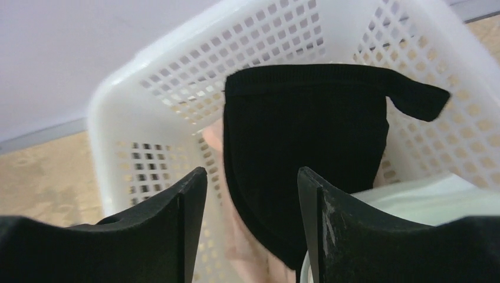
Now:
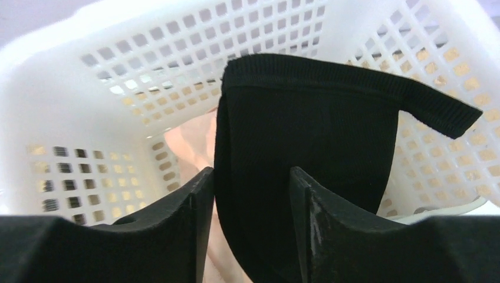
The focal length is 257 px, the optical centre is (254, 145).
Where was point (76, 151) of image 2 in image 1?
[144, 145]
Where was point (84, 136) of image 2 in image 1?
[148, 135]
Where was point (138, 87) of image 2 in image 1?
[180, 98]
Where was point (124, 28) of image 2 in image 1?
[162, 60]
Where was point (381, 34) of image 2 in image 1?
[372, 29]
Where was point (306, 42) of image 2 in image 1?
[311, 44]
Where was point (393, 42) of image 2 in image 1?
[381, 35]
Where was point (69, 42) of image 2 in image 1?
[132, 75]
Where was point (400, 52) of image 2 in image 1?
[389, 42]
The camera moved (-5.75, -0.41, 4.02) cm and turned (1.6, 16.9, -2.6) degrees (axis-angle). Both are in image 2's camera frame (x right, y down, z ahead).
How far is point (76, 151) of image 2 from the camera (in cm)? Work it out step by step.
Match in image 1: (144, 145)
Lens distortion: small
Corrected for the turn = (144, 145) rotated by (-1.6, -16.9, 2.6) degrees = (38, 145)
Disparity in x = 38 − 76 = -38 px
Pixels from centre = 38 − 254 = -216 px
Depth = (focal length × move right − pixels from centre × move ahead) / disparity = (257 × (-5.75) − (-216) × 4.02) / (-38) = (-1477.75 − (-868.32)) / (-38) = -609.43 / (-38) = 16.0 cm
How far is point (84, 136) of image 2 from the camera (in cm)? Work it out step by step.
Match in image 1: (148, 135)
Lens distortion: small
Corrected for the turn = (148, 135) rotated by (-1.6, -16.9, 2.6) degrees = (44, 133)
Disparity in x = 44 − 84 = -40 px
Pixels from centre = 44 − 254 = -210 px
Depth = (focal length × move right − pixels from centre × move ahead) / disparity = (257 × (-5.75) − (-210) × 4.02) / (-40) = (-1477.75 − (-844.2)) / (-40) = -633.55 / (-40) = 15.8 cm
